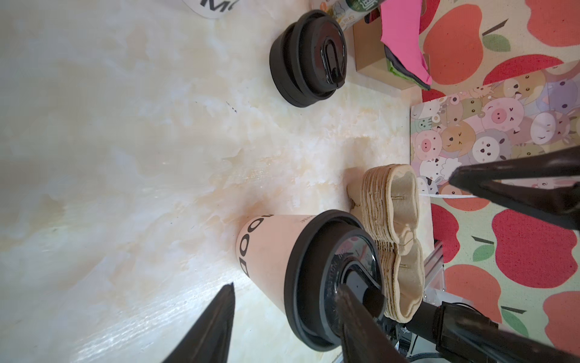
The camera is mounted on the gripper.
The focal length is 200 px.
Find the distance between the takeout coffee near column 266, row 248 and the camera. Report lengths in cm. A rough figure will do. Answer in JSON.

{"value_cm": 16}

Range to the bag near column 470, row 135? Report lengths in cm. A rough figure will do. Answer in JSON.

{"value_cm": 42}

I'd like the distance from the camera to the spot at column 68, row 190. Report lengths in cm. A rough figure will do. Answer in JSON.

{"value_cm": 14}

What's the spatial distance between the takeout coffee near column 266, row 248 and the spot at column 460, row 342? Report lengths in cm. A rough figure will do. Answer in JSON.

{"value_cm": 40}

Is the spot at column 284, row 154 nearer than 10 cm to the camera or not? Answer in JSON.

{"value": false}

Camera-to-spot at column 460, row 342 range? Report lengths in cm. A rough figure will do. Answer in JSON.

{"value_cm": 33}

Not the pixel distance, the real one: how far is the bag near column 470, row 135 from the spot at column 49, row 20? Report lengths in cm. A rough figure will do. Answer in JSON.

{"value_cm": 62}

